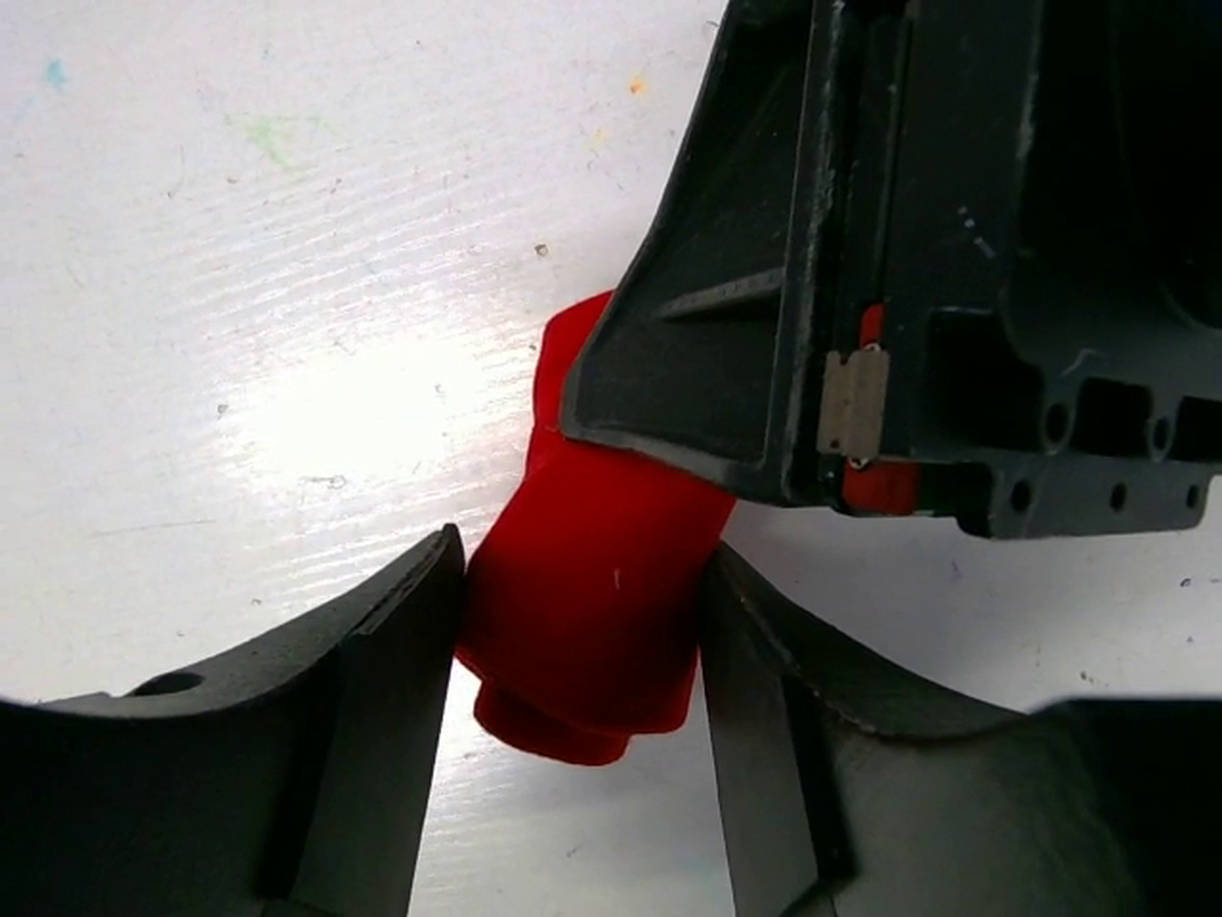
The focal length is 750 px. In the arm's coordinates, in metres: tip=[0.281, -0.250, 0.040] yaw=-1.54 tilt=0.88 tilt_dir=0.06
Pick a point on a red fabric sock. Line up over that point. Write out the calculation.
Red fabric sock: at (583, 577)
Spot straight below the gripper: (578, 552)
Error right in the picture ~ 0.002 m
Error up in the picture ~ -0.003 m
Picture right, in the arm's axes = (cos(yaw), sin(yaw)) = (cos(-1.54), sin(-1.54)) = (0.031, -1.000)
Picture up, in the arm's axes = (-sin(yaw), cos(yaw)) = (1.000, 0.031)
Move = error right * picture right + error up * picture up = 0.002 * (0.031, -1.000) + (-0.003) * (1.000, 0.031) = (-0.003, -0.002) m
New position = tip + move = (0.281, -0.250) + (-0.003, -0.002) = (0.278, -0.252) m
Length of the move = sqrt((-0.003)**2 + (-0.002)**2) = 0.004 m
Lined up before moving (within 0.02 m)? 0.004 < 0.02, so yes
